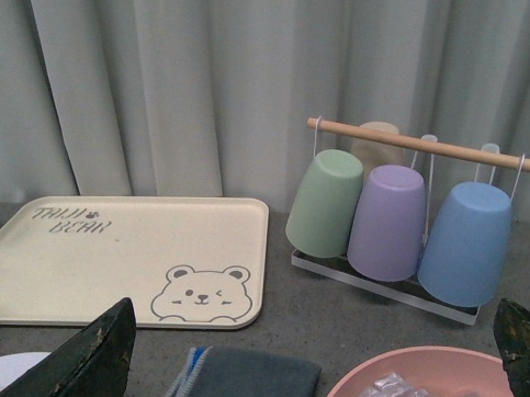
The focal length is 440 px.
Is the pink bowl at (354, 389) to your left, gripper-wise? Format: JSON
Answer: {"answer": false}
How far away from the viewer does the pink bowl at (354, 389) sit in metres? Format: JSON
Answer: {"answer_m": 0.308}
